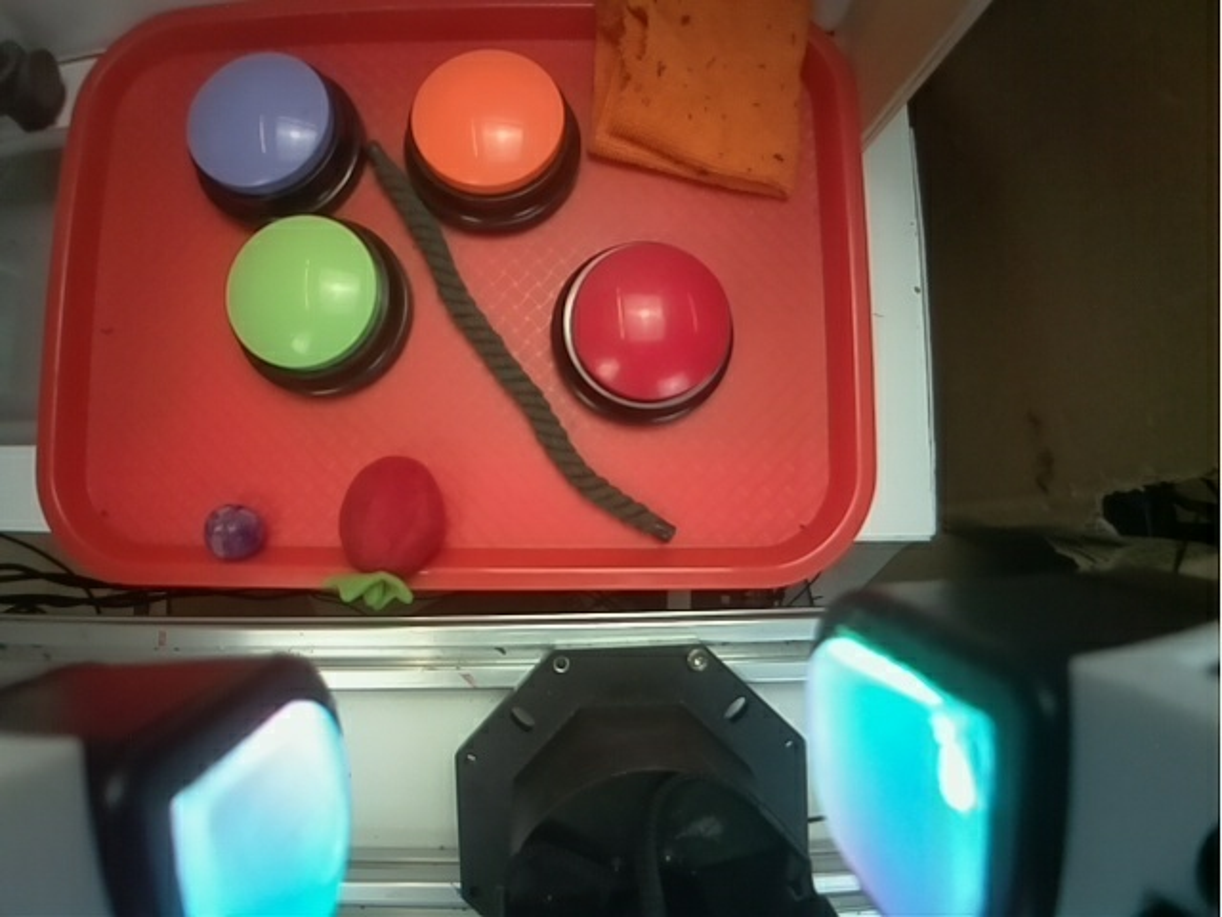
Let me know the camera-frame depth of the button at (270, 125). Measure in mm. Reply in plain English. Looking through the camera, the button at (270, 125) is about 286 mm away.
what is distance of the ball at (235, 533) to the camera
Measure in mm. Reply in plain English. Measured from the camera, the ball at (235, 533) is 281 mm away.
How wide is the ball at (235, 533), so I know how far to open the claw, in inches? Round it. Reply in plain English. The ball at (235, 533) is approximately 1 in in width.
